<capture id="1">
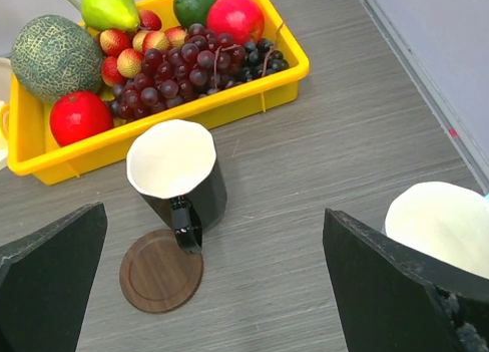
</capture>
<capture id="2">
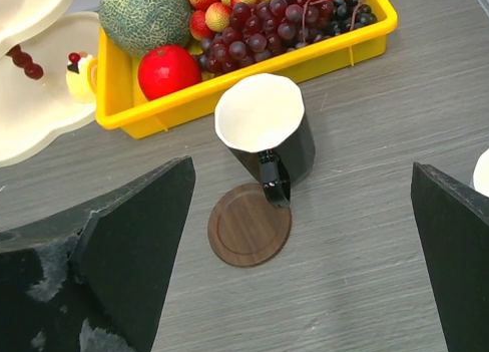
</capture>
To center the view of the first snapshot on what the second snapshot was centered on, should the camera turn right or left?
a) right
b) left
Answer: b) left
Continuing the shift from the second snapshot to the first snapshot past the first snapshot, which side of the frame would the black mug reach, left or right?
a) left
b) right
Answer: a) left
